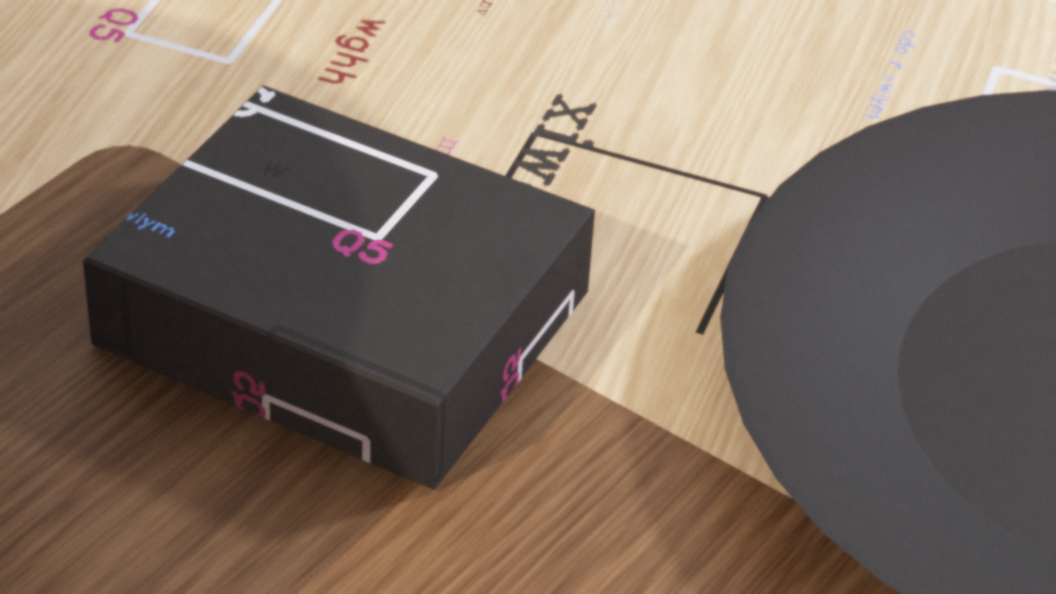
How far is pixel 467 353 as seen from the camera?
1.694ft

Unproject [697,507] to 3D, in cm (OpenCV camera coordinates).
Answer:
(3.6, 4.5, 52.3)

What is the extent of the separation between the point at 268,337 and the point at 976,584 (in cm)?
15.5

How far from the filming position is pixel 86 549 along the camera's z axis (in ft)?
1.662

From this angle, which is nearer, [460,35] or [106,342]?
[106,342]

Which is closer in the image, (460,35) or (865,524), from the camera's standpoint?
(865,524)

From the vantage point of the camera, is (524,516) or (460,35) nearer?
(524,516)

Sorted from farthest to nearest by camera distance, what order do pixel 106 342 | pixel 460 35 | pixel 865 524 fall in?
pixel 460 35
pixel 106 342
pixel 865 524

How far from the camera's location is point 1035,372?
553 mm

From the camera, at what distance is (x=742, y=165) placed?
61.0 centimetres

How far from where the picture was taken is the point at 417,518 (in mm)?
517

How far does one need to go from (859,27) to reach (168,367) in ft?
0.724

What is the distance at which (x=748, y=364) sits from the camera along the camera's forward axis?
53.2cm

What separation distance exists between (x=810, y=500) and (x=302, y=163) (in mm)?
143

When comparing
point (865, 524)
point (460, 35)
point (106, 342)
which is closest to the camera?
point (865, 524)

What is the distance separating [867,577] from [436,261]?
0.115 m

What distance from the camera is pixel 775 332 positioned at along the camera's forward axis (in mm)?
543

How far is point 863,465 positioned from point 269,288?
13.2 cm

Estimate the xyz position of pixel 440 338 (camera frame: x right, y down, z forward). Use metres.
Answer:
(-0.018, 0.009, 0.519)

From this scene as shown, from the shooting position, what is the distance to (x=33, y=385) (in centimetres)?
54.1

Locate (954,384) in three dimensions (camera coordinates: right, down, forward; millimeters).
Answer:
(95, 20, 549)

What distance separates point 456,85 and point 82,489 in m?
0.164

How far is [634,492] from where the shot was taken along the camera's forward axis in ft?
1.725
